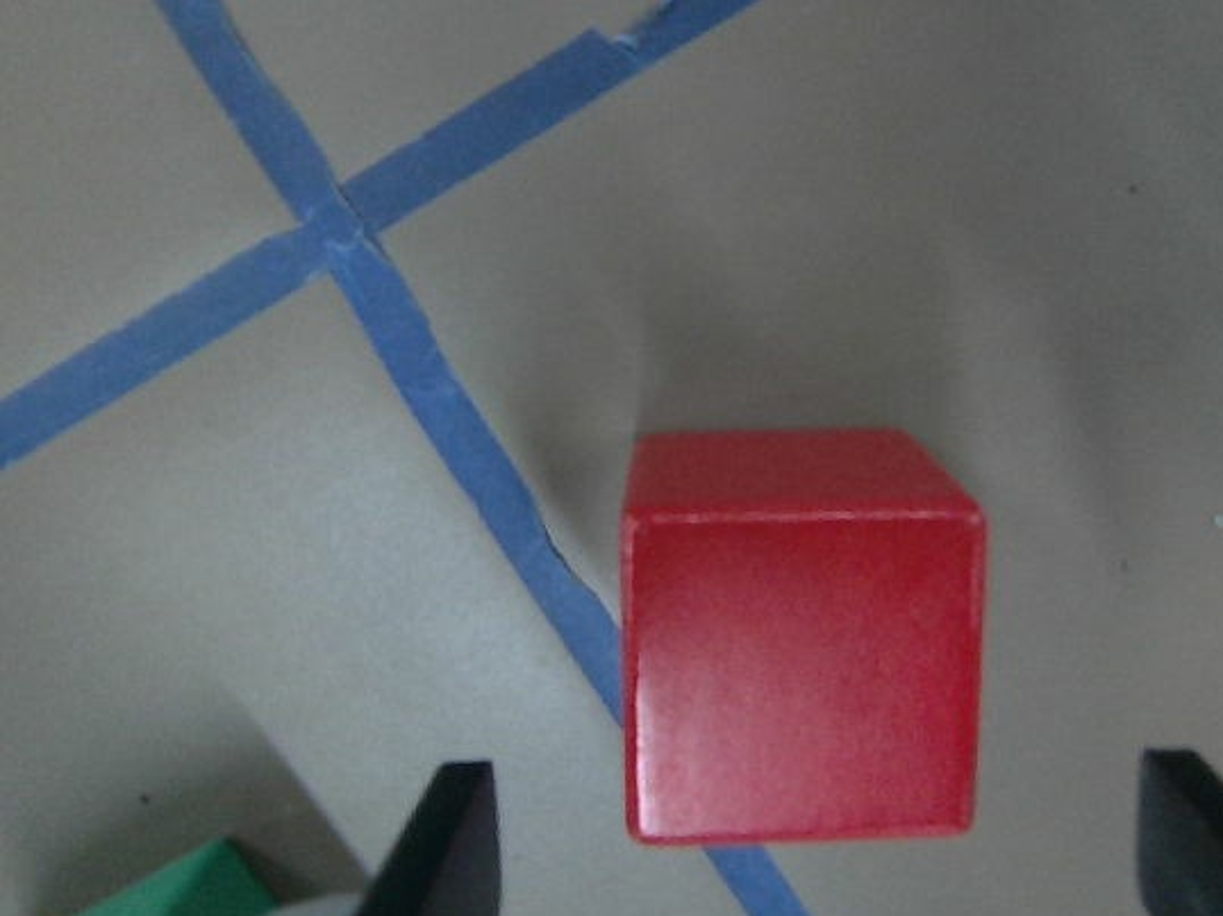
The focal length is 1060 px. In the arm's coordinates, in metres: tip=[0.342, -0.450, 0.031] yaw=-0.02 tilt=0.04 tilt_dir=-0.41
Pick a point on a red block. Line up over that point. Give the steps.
Red block: pixel (805, 567)
Going straight down, the gripper lands at: (809, 778)
Offset right in the image ≈ -0.002 m
Offset up in the image ≈ 0.037 m
Image right, in the arm's axes = (cos(yaw), sin(yaw)) = (cos(-0.02), sin(-0.02)) = (1.000, -0.020)
Image up, in the arm's axes = (-sin(yaw), cos(yaw)) = (0.020, 1.000)
Move = offset right × image right + offset up × image up = -0.002 × (1.000, -0.020) + 0.037 × (0.020, 1.000) = (-0.001, 0.037) m
Goal = tip + move = (0.342, -0.450) + (-0.001, 0.037) = (0.341, -0.413) m
Length of the move = √((-0.001)² + 0.037²) = 0.037 m
Lined up to begin with (within 0.02 m)? 0.037 ≥ 0.02, so no
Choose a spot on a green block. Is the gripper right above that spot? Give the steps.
Green block: pixel (205, 896)
Going straight down, the gripper lands at: (809, 778)
Offset right in the image ≈ -0.103 m
Offset up in the image ≈ -0.030 m
Image right, in the arm's axes = (cos(yaw), sin(yaw)) = (cos(-0.02), sin(-0.02)) = (1.000, -0.020)
Image up, in the arm's axes = (-sin(yaw), cos(yaw)) = (0.020, 1.000)
Move = offset right × image right + offset up × image up = -0.103 × (1.000, -0.020) + (-0.030) × (0.020, 1.000) = (-0.104, -0.028) m
Goal = tip + move = (0.342, -0.450) + (-0.104, -0.028) = (0.238, -0.478) m
Length of the move = √((-0.104)² + (-0.028)²) = 0.108 m
Lined up (within 0.02 m)? 0.108 ≥ 0.02, so no
